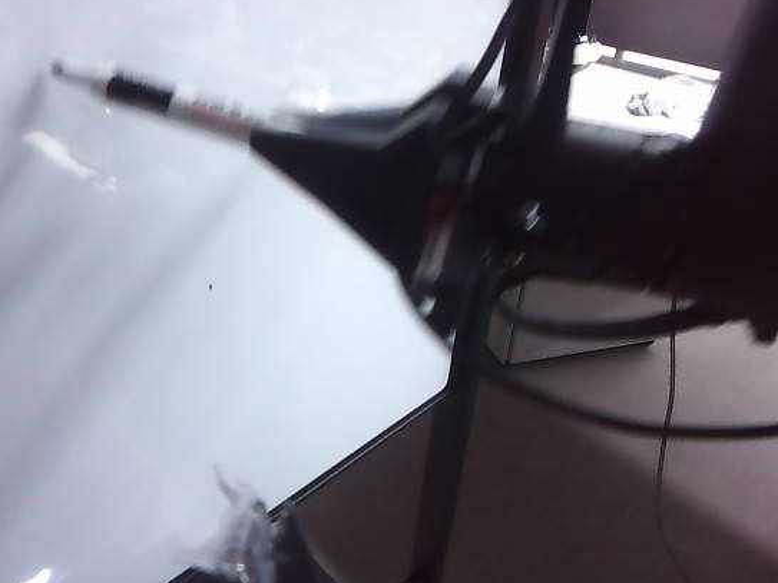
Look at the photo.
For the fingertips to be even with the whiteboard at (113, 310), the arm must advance 238 mm.
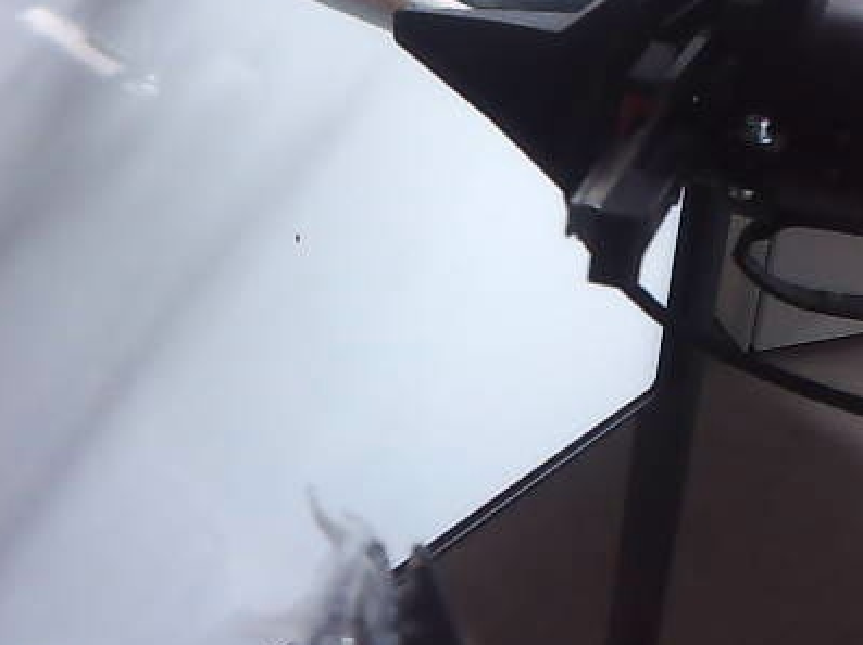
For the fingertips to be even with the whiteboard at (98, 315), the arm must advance 225 mm.
